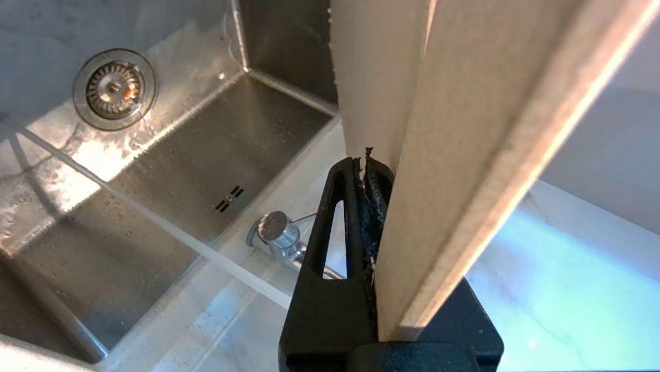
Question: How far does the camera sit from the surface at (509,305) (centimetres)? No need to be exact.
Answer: 56 centimetres

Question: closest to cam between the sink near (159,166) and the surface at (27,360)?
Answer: the surface at (27,360)

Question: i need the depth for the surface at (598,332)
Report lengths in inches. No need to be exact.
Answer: 21 inches

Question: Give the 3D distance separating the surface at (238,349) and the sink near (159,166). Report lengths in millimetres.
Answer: 300 millimetres

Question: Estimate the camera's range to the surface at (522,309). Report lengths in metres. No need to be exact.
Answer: 0.56 metres

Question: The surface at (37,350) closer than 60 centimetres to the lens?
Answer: yes

